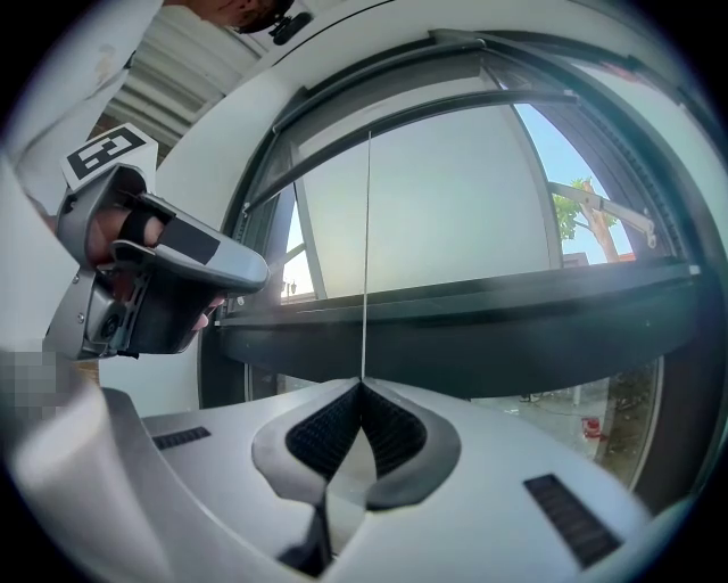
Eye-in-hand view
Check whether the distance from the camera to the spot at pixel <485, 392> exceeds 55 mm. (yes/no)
yes
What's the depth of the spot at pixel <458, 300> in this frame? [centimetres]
12.8
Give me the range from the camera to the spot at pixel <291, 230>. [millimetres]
605
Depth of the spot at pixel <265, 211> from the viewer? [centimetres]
47.9
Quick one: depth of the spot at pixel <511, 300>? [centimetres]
10.8
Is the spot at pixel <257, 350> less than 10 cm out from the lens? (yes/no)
no
